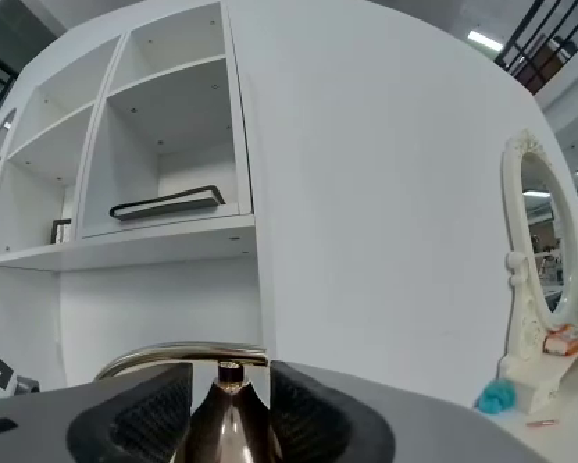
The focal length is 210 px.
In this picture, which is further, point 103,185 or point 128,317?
point 128,317

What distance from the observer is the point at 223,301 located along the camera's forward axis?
44.5 centimetres

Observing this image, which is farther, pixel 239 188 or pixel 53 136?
pixel 53 136

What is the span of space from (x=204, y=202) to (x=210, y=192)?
0.047 feet

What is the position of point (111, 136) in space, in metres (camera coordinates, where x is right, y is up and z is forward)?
(-0.336, 0.206, 0.311)

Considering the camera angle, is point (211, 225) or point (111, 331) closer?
point (211, 225)

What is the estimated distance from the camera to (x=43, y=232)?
0.38 meters

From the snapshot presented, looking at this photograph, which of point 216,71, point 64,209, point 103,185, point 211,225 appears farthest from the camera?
point 64,209

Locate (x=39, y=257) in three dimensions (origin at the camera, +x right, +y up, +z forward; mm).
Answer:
(-474, -34, 224)

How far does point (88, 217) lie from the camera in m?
0.24

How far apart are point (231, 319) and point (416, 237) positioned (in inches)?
18.57

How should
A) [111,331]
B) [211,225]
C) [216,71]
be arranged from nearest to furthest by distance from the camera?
[211,225] < [216,71] < [111,331]

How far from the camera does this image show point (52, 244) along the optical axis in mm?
393

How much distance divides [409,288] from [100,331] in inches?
32.11

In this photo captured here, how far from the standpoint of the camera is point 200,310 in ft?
1.43

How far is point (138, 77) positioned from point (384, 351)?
0.91 m

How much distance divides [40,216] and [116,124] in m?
0.44

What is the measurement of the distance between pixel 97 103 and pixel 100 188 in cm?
20.0

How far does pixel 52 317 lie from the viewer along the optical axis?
1.154 feet

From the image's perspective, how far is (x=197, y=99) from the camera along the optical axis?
385mm

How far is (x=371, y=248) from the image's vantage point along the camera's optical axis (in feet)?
1.54

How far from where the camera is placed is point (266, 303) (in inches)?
8.66

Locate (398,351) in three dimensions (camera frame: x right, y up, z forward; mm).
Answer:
(264, -260, 434)
